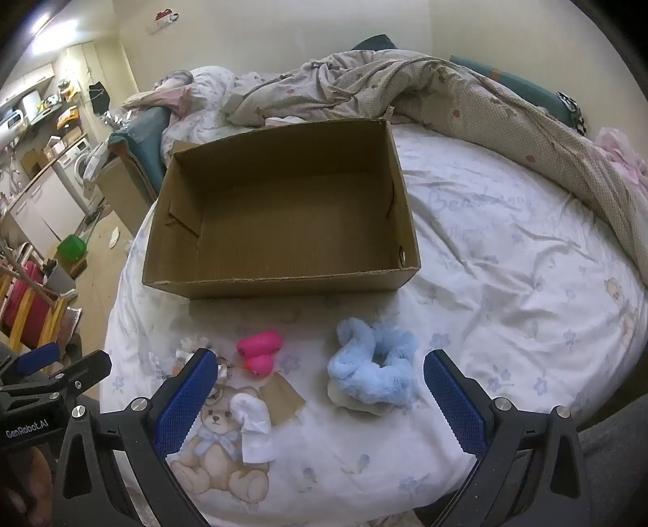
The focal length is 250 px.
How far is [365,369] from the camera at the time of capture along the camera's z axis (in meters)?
0.192

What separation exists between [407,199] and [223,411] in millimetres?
278

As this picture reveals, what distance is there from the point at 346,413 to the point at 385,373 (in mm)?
64

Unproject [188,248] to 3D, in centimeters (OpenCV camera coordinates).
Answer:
(-18.8, -4.6, 31.5)

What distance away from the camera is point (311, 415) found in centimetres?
21.2

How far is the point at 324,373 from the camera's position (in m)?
0.239

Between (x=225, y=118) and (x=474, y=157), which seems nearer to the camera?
(x=474, y=157)

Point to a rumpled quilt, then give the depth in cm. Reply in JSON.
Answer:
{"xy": [465, 105], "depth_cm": 43.4}

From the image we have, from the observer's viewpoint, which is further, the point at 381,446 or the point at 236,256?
the point at 236,256

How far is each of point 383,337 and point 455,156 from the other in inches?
18.70

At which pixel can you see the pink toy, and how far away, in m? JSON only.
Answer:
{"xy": [258, 353], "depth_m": 0.230}

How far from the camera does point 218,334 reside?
275 millimetres

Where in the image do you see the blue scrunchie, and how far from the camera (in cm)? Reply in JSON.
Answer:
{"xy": [371, 365], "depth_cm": 19.6}

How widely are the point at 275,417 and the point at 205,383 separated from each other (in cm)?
14.8

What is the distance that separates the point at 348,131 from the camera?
258 mm

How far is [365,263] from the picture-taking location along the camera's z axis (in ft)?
0.994

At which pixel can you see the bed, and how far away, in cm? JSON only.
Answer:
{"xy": [506, 251], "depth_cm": 28.1}

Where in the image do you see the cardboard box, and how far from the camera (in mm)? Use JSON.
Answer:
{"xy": [283, 227], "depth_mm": 328}

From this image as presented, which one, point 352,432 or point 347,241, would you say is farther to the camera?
point 347,241

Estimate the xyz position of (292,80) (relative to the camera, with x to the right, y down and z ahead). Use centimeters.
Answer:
(-10.0, -66.8, 63.0)

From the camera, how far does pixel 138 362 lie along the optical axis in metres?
0.257

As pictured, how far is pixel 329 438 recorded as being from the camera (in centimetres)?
19.7
